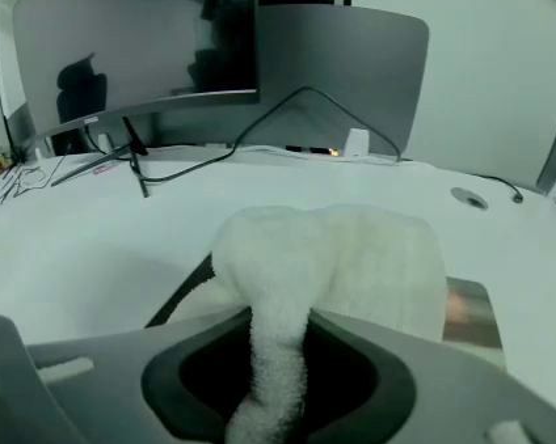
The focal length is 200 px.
What is the distance between the spot at (x=135, y=256) and the spot at (x=234, y=45), measured point to point?
1. 23.2 centimeters
2. 12.9 centimeters
1
What is the distance between the spot at (x=287, y=321) and the spot at (x=110, y=253), measured point to point?
1. 31.2 centimeters
2. 18.6 centimeters
2
What is the distance between the spot at (x=266, y=324) and the spot at (x=415, y=169), measured point to point?
1. 16.9 centimeters
2. 35.6 centimeters
2
Can you tell how far the spot at (x=135, y=256) is from the camera?
1. 16.2 centimeters
2. 8.6 centimeters
1
